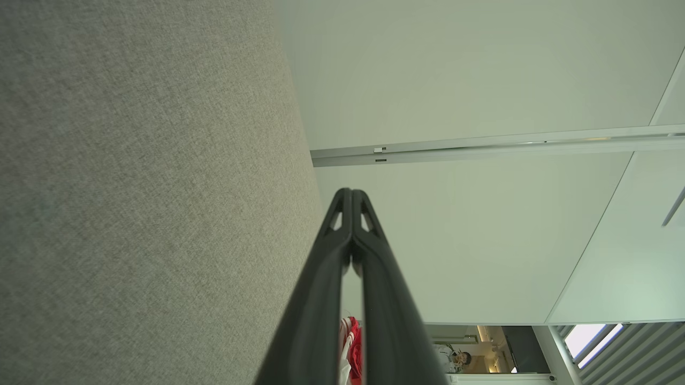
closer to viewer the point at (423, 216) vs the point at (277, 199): The point at (277, 199).
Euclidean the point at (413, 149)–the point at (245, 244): 59.6 centimeters.
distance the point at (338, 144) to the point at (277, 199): 47.7 centimeters.
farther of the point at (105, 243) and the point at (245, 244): The point at (245, 244).
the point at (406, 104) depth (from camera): 62.9 centimeters.
